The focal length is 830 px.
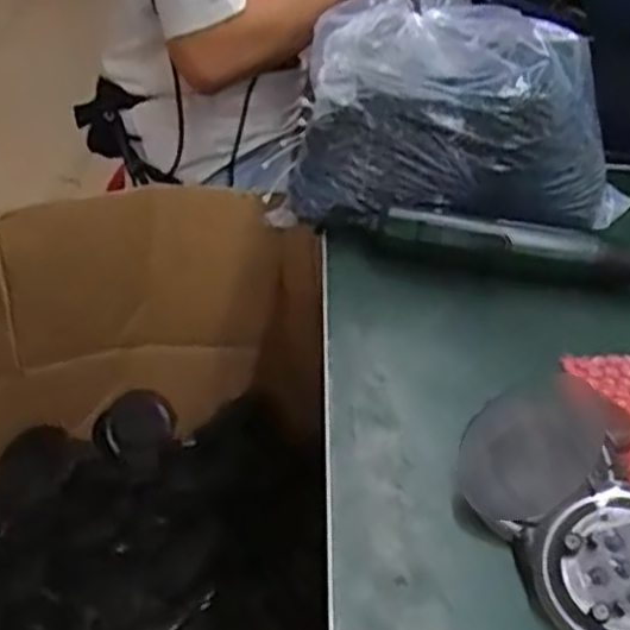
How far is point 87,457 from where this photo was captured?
3.521 feet

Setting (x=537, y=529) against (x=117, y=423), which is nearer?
(x=537, y=529)

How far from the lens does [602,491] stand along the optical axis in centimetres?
41.7

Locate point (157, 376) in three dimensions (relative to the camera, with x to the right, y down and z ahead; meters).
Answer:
(-0.197, 0.077, 1.046)

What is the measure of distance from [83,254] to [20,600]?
16.10 inches

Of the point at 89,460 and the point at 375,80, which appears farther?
the point at 89,460

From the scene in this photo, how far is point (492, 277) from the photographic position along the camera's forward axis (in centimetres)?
62.6

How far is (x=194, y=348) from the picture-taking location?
3.390 ft

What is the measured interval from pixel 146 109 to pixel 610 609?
90.0 cm

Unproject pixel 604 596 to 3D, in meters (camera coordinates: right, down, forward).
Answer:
(0.143, 0.139, 0.395)

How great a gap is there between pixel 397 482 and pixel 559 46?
1.201 feet

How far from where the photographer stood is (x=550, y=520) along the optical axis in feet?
1.372

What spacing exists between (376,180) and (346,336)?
15.3 cm

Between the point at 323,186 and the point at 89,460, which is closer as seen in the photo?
the point at 323,186

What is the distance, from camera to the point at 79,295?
938mm

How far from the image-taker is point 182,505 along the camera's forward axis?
1010mm

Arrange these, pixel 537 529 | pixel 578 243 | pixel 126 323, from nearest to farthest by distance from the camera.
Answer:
1. pixel 537 529
2. pixel 578 243
3. pixel 126 323

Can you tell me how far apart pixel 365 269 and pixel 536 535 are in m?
0.280

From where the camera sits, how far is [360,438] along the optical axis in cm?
49.2

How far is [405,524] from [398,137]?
32.4 cm

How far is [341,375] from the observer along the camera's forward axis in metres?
0.533

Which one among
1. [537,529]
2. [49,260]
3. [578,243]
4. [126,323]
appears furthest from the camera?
[126,323]

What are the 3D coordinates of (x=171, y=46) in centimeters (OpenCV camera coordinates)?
(-15.0, -28.1, 89.0)
